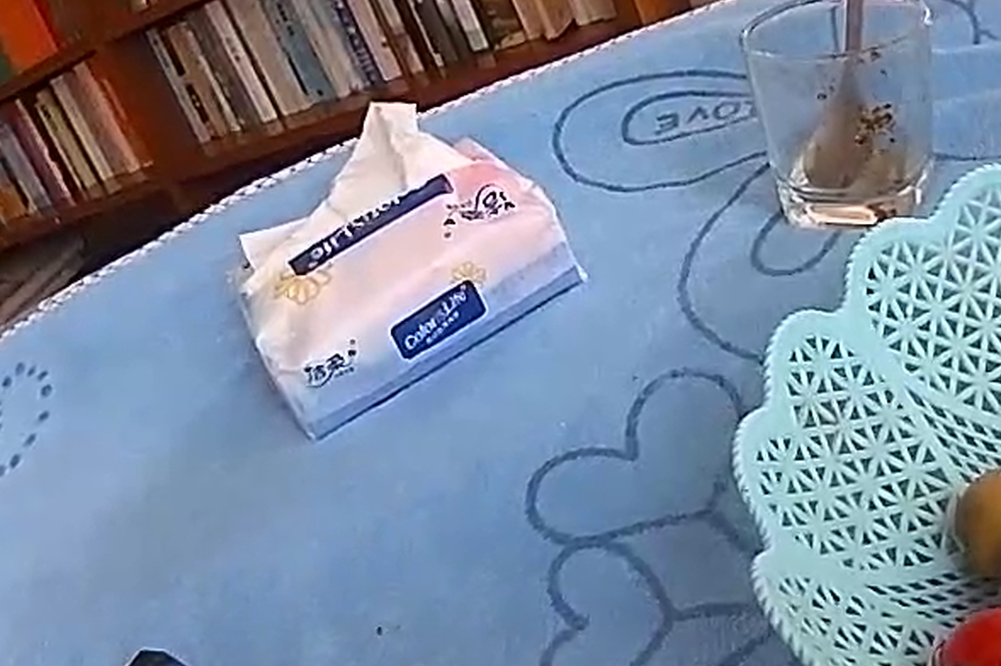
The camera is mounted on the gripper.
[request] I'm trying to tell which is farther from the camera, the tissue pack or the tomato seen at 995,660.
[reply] the tissue pack
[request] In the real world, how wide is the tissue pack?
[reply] 0.121 metres
